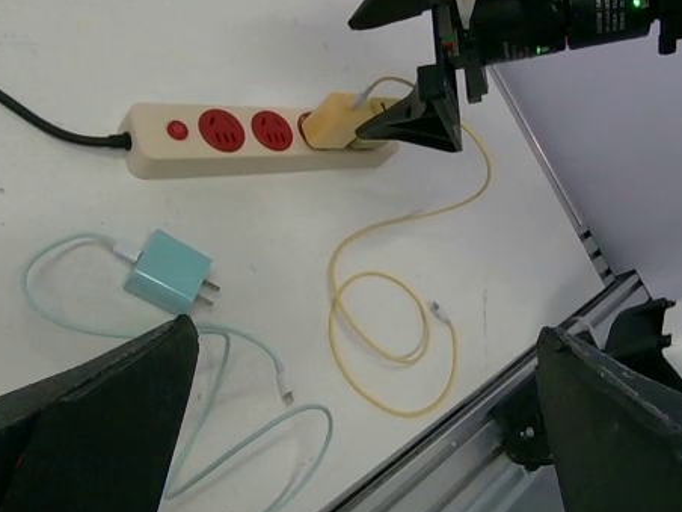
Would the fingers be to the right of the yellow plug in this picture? yes
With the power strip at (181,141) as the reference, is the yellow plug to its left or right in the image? right
